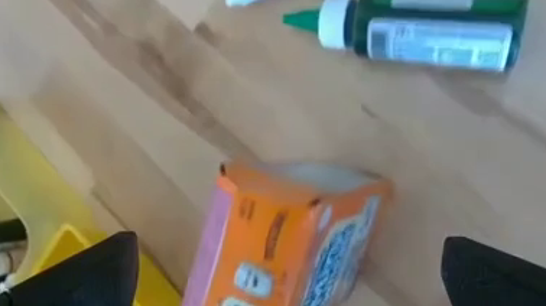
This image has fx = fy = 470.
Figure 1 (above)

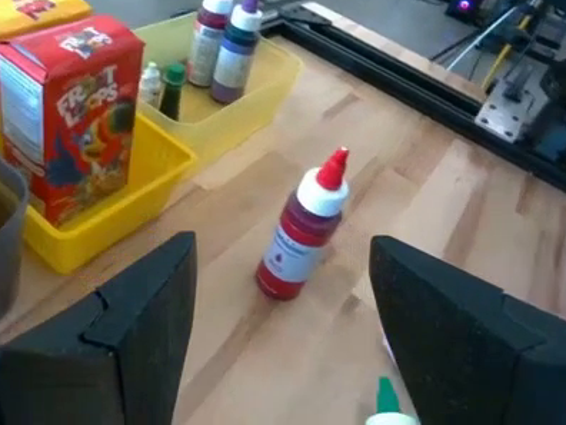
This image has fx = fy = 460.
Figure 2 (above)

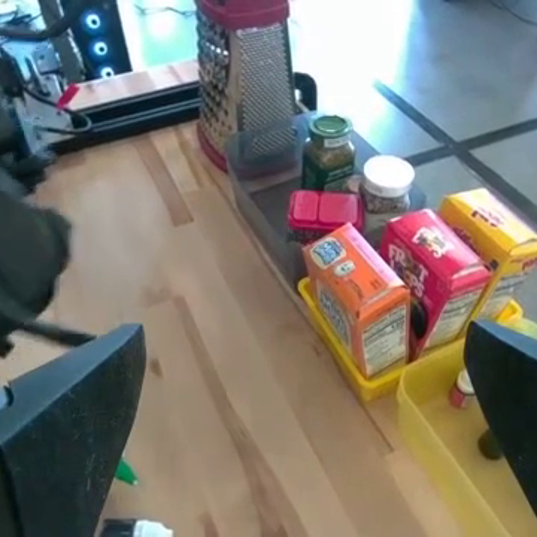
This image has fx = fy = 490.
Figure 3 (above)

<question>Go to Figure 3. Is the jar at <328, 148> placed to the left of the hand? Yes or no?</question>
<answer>no</answer>
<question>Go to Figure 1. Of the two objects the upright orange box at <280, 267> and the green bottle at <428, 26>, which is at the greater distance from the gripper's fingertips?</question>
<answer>the green bottle</answer>
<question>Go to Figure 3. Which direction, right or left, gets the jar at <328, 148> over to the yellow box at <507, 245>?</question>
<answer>right</answer>
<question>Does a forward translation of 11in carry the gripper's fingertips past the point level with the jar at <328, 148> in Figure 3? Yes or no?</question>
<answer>no</answer>
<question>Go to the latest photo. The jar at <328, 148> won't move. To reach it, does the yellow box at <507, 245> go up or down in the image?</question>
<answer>up</answer>
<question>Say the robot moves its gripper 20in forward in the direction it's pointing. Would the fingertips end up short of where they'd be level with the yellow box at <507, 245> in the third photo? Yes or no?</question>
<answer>no</answer>
